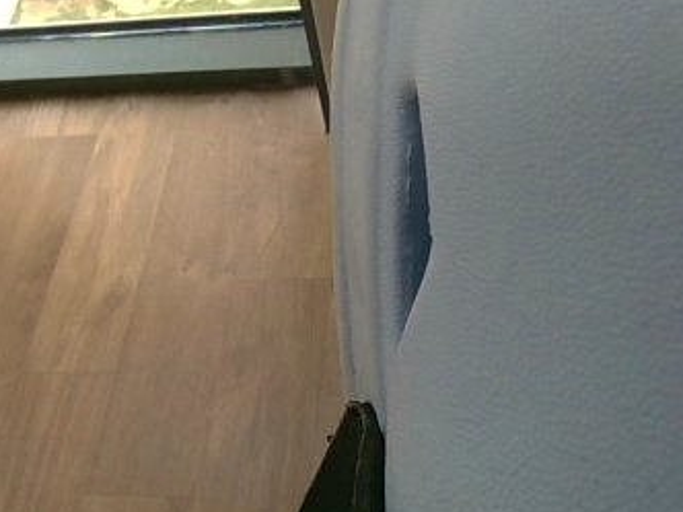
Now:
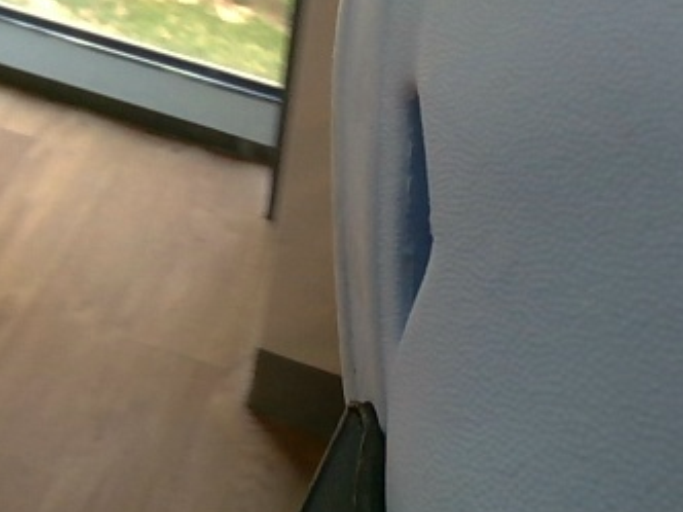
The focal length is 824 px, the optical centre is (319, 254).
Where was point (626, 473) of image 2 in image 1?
moved
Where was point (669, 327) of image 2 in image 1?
moved
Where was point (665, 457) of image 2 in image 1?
moved
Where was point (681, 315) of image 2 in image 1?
moved
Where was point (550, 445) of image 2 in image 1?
moved
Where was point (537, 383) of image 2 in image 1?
moved
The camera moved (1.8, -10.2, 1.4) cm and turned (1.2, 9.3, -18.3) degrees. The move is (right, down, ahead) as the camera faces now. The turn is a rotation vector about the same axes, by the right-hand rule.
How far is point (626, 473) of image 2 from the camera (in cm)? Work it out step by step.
In image 1: it moved, so can't triangulate
Depth by eye: about 6.3 cm
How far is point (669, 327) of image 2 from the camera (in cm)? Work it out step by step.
In image 1: it moved, so can't triangulate
Depth by eye: about 6.3 cm
